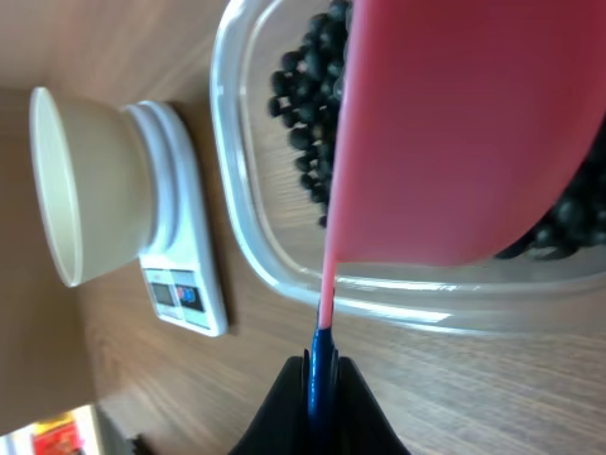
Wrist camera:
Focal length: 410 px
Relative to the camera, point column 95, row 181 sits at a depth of 300 millimeters.
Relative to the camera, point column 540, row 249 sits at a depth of 123 millimeters.
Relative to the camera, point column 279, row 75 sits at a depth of 171 millimeters.
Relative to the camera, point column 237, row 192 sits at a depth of 172 millimeters.
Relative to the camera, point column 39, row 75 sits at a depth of 921 millimeters.
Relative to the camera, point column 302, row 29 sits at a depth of 157 millimeters.
